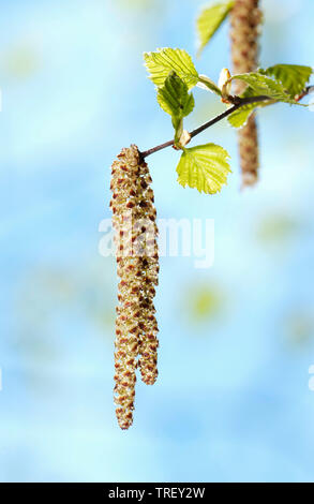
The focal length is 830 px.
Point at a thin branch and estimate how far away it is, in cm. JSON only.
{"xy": [222, 116], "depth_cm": 18.5}
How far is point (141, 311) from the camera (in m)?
0.184
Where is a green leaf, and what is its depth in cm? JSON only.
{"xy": [265, 86], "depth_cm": 18.8}
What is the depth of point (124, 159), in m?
0.185
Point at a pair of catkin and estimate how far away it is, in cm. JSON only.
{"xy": [134, 278], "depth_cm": 18.3}
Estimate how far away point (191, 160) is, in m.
0.202
